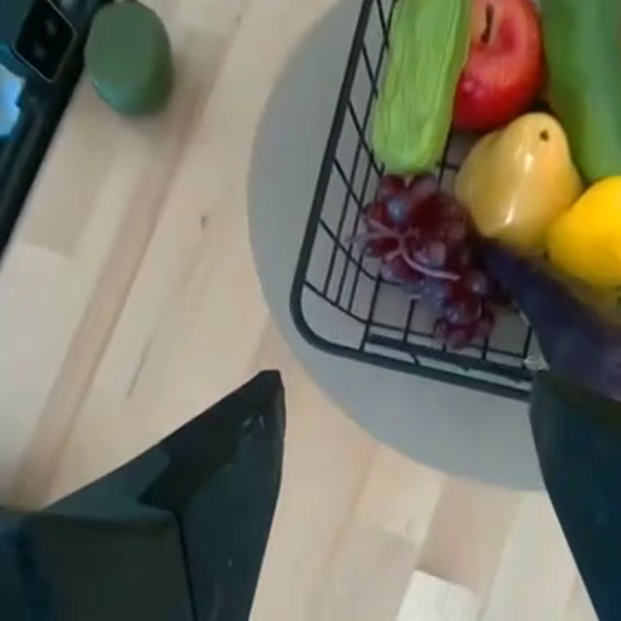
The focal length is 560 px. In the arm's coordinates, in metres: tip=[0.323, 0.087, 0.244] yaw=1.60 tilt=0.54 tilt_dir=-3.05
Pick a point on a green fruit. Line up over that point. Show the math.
Green fruit: pixel (126, 56)
Going straight down, the gripper lands at: (372, 407)
Gap right in the picture: about -0.160 m
Gap up in the picture: about 0.222 m
Picture right, in the arm's axes = (cos(yaw), sin(yaw)) = (cos(1.60), sin(1.60)) = (-0.029, 1.000)
Picture up, in the arm's axes = (-sin(yaw), cos(yaw)) = (-1.000, -0.029)
Move = gap right * picture right + gap up * picture up = -0.160 * (-0.029, 1.000) + 0.222 * (-1.000, -0.029) = (-0.217, -0.166) m
Goal = tip + move = (0.323, 0.087) + (-0.217, -0.166) = (0.106, -0.079) m
Distance to move = sqrt((-0.217)^2 + (-0.166)^2) = 0.273 m
Lined up before moving (within 0.02 m)? 0.273 >= 0.02, so no
